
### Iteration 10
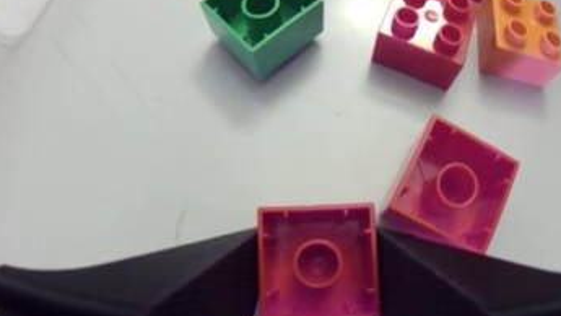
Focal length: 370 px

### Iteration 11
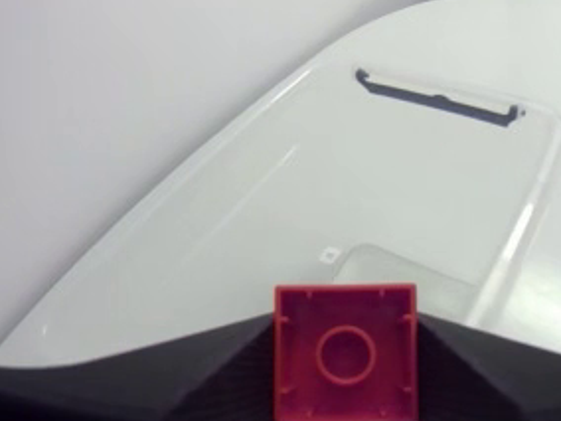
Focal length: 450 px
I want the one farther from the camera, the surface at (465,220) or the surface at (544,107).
The surface at (544,107).
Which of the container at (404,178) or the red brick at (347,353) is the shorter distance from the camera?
The red brick.
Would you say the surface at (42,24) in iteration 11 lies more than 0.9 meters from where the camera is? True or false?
False.
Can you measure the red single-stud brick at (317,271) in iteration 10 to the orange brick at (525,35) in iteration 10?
0.108 meters.
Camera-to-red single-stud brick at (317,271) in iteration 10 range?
0.098 meters.
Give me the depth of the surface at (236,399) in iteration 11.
0.070 meters.
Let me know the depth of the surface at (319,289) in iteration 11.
0.103 meters.
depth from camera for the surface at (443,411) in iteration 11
0.072 meters.
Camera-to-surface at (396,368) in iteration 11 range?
0.096 meters.
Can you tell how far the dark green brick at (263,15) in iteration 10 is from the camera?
0.118 meters.
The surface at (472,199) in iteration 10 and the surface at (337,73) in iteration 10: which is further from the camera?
The surface at (337,73) in iteration 10.
